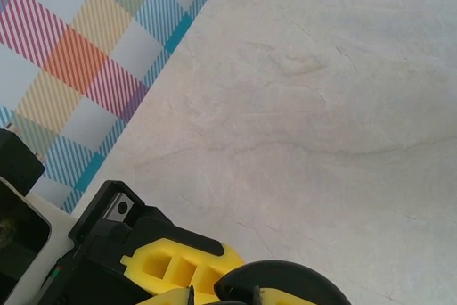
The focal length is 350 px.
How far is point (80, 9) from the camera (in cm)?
59.8
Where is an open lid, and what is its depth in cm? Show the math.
Location: (298, 284)
Edges: (222, 276), (343, 293)
Size in pixels = √((343 - 222)² + (293 - 276)²) = 122 px
True size ≈ 3.6 cm
Depth = focal length · true size / size in pixels = 350 · 3.6 / 122 = 10.3 cm
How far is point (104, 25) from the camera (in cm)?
63.5
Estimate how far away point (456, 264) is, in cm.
30.6
